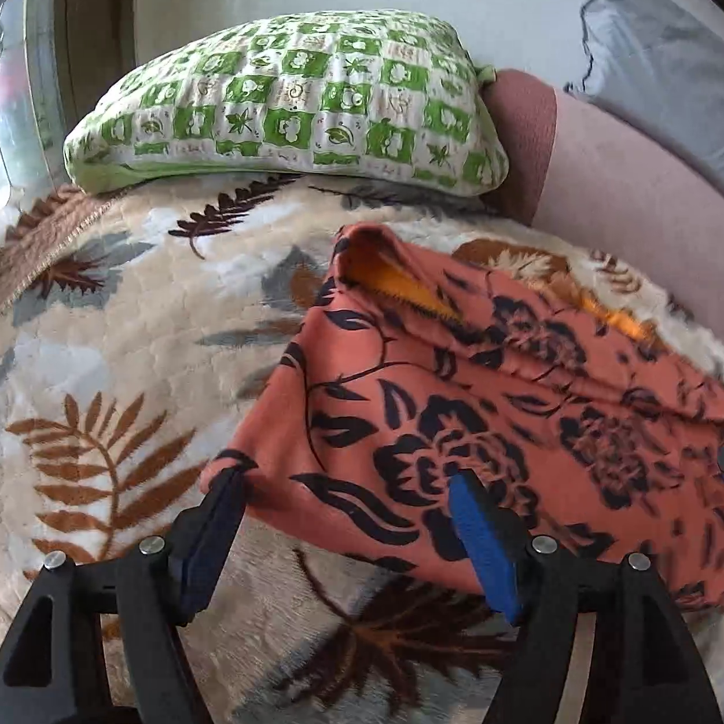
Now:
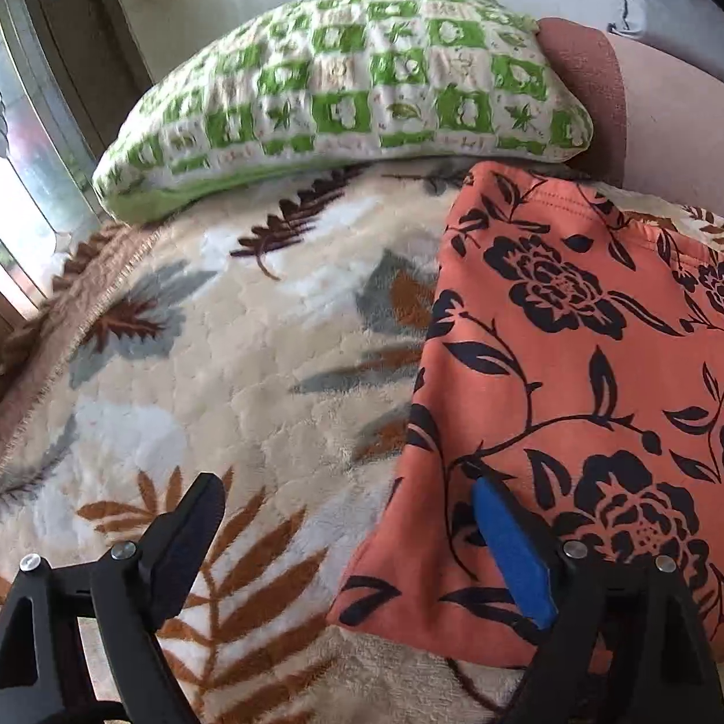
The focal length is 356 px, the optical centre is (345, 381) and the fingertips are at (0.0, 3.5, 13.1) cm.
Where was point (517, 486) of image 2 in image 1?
[369, 406]
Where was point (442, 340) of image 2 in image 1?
[322, 308]
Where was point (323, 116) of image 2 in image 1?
[272, 128]
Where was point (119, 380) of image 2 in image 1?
[57, 323]
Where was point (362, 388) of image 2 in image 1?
[253, 346]
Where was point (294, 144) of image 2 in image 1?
[242, 148]
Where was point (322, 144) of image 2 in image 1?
[265, 152]
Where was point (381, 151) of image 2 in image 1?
[313, 166]
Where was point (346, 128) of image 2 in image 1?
[288, 142]
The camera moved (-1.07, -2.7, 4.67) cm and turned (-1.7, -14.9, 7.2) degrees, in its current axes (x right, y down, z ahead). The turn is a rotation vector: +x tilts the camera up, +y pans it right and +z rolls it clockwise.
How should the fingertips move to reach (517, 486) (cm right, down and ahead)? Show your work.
Match in image 1: (369, 406)
Lens distortion: too large to triangulate
Depth by eye ~ 10.9 cm
Right of the camera ~ 5.9 cm
Down from the camera ~ 3.6 cm
From the fingertips = (right, down, depth) - fingertips = (5.9, 3.6, 10.9) - (0.0, 3.5, 13.1) = (5.9, 0.1, -2.2) cm
Between the fingers? no
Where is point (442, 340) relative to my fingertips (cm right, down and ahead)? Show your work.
Match in image 1: (322, 308)
Lens distortion: too large to triangulate
Depth by eye ~ 14.4 cm
Right of the camera = (x - centre x) * depth / focal length = (442 - 345) * 14.4 / 356 = 3.9 cm
Down from the camera = (y - centre y) * depth / focal length = (340 - 381) * 14.4 / 356 = -1.7 cm
From the fingertips = (right, down, depth) - fingertips = (3.9, -1.7, 14.4) - (0.0, 3.5, 13.1) = (3.9, -5.2, 1.3) cm
Between the fingers? no
